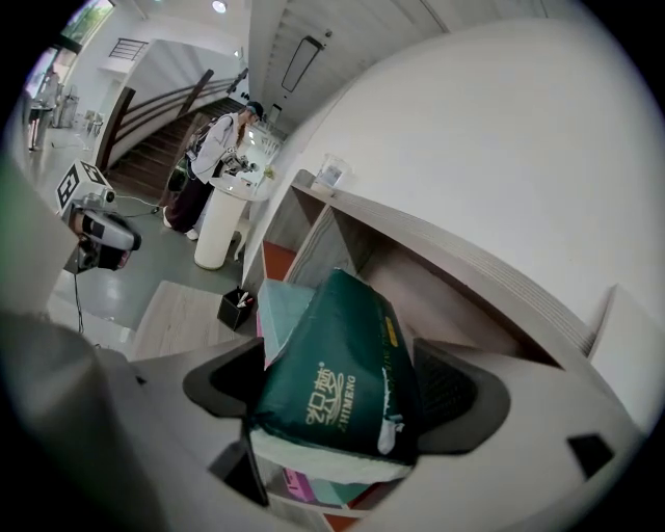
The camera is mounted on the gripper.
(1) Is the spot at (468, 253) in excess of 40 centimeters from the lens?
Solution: no
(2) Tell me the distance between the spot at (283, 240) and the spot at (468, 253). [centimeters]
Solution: About 51.3 centimeters.
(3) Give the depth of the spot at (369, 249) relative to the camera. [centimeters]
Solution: Roughly 29.1 centimeters from the viewpoint.
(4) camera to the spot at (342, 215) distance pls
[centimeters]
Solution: I'd estimate 23.2 centimeters.
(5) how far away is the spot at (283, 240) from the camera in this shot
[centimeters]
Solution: Approximately 53.4 centimeters.
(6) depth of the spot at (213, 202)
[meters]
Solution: Close to 1.052 meters.
